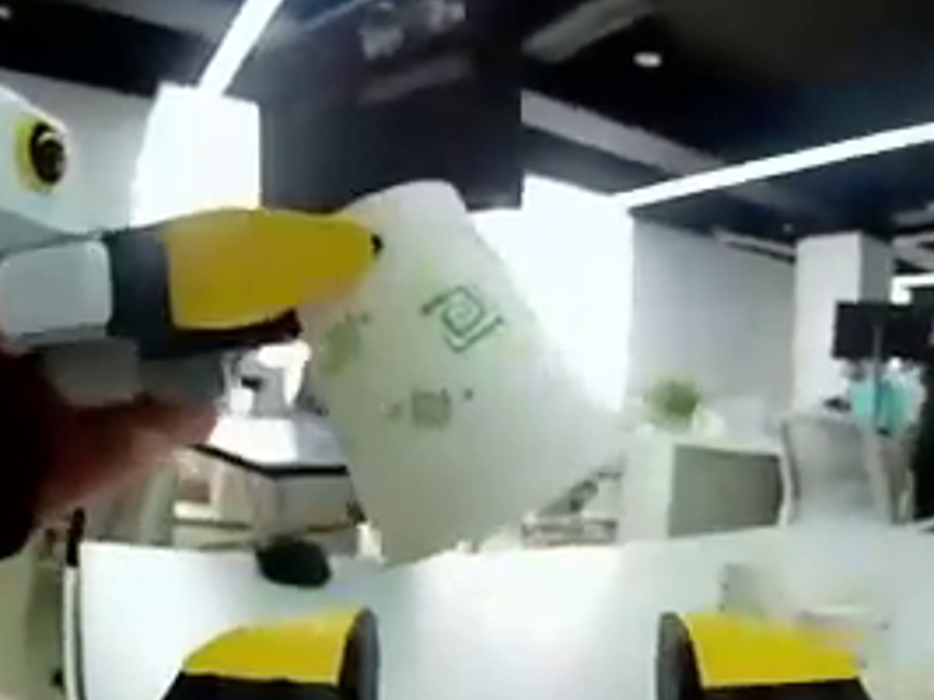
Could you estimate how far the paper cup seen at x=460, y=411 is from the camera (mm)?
About 157 mm

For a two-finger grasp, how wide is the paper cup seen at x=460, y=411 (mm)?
About 52 mm

